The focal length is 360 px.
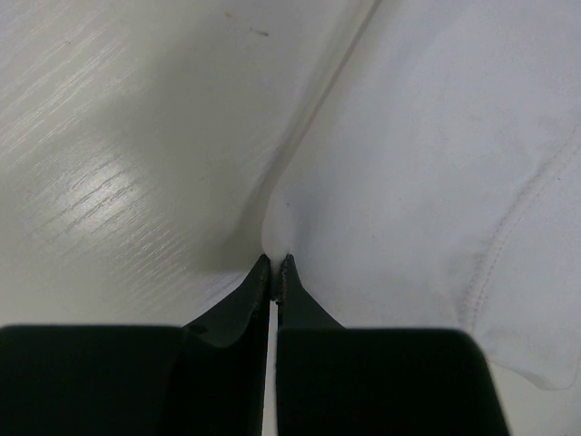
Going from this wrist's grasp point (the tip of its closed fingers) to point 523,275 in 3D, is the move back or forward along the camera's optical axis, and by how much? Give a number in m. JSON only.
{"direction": "forward", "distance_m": 0.036}

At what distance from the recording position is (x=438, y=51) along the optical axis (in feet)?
0.441

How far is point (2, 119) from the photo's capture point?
0.112 meters

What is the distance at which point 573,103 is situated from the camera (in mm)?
151

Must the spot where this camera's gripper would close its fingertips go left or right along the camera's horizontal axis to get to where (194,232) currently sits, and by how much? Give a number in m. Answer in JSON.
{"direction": "left", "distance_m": 0.031}

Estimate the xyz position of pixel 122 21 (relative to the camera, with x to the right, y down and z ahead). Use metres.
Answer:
(-0.053, -0.062, 0.110)

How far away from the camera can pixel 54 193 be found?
0.123 m

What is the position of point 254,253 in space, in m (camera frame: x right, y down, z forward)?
(-0.015, 0.013, 0.148)

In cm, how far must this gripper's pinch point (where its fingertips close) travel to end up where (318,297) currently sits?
3.0

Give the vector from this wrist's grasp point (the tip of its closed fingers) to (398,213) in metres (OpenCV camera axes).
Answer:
(0.054, -0.020, 0.007)

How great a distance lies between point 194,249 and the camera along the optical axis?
0.466ft

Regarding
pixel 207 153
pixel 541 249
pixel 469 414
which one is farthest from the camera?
pixel 541 249

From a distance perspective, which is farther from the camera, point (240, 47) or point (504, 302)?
point (504, 302)

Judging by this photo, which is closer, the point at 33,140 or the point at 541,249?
the point at 33,140

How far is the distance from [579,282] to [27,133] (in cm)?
26.8

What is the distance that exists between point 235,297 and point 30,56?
9.7 cm

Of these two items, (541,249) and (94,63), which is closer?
(94,63)

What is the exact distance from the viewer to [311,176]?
0.465 feet

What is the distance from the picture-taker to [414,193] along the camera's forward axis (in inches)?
6.08

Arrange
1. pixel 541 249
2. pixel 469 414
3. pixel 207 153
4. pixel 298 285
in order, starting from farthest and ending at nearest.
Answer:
pixel 541 249 → pixel 207 153 → pixel 298 285 → pixel 469 414

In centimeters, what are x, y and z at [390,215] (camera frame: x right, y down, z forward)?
(4.4, -0.2, 15.6)

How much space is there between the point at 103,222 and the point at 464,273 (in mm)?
164

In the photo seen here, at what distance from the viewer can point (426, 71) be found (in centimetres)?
13.6

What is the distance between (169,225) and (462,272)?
5.50 inches

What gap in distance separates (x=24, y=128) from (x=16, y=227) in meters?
0.035

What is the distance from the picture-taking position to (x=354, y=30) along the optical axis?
0.126 m
